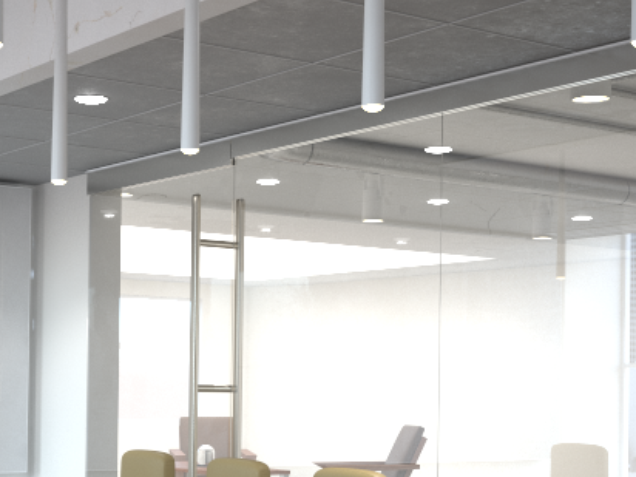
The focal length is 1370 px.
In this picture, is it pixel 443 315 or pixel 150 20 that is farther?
pixel 443 315

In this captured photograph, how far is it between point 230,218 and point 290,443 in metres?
1.70

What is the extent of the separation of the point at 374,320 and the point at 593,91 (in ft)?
6.45

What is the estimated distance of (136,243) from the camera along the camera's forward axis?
10.6 m

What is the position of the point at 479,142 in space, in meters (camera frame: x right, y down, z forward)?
(0.89, -0.53, 7.93)

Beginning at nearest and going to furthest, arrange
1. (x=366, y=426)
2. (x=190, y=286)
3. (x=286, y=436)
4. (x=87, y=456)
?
(x=366, y=426), (x=286, y=436), (x=190, y=286), (x=87, y=456)

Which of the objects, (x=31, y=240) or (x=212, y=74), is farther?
(x=31, y=240)

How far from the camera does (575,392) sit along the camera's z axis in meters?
7.26

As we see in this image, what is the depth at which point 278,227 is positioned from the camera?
925cm

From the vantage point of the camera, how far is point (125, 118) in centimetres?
900

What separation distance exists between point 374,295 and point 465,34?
201 cm

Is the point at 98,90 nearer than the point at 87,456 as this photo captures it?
Yes

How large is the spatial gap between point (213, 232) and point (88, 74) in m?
2.30

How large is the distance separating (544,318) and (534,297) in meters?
0.13

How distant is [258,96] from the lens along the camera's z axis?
8.40m

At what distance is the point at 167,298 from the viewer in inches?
402

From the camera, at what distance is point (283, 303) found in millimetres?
9151

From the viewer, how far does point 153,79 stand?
25.9ft

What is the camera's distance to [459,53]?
7.40 meters

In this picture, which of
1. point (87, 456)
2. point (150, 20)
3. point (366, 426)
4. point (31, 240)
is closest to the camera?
point (150, 20)

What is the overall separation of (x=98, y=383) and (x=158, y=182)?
1.75 m

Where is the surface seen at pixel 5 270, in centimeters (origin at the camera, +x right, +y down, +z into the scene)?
(-266, 26, 1152)

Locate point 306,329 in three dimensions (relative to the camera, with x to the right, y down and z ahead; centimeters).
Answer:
(-8, 59, 895)
